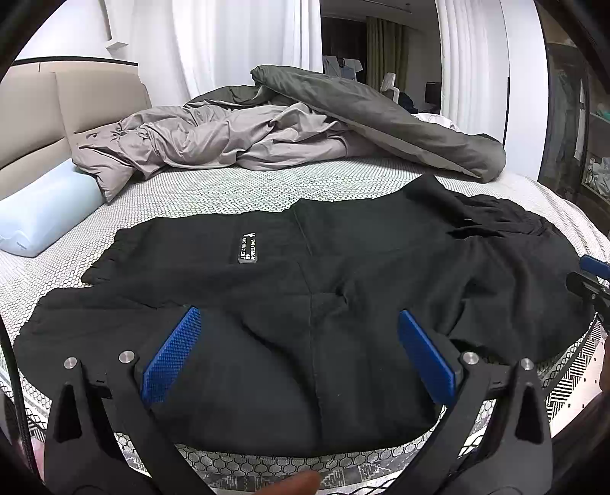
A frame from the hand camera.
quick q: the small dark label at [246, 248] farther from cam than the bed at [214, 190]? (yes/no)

No.

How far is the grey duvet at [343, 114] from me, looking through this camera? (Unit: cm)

68.9 cm.

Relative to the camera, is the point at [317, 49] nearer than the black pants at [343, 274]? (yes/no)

No.

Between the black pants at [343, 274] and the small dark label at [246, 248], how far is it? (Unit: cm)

13.6 cm.

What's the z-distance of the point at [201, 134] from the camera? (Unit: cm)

70.1 cm.

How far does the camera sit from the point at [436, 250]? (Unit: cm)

27.6 cm.

